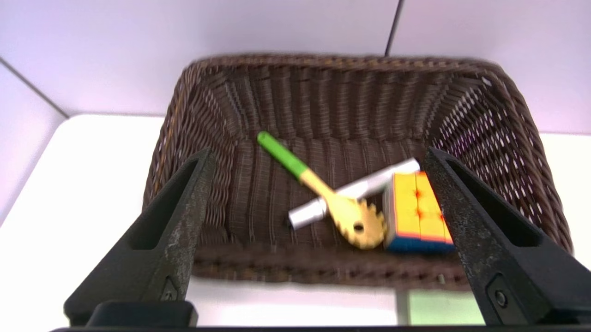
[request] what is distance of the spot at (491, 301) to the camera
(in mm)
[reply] 83 millimetres.
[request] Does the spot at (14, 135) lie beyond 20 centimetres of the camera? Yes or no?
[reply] Yes.
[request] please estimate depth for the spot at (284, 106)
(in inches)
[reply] 12.6 inches.
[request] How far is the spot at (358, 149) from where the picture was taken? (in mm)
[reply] 343 millimetres.
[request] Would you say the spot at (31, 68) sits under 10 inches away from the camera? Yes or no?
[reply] No.
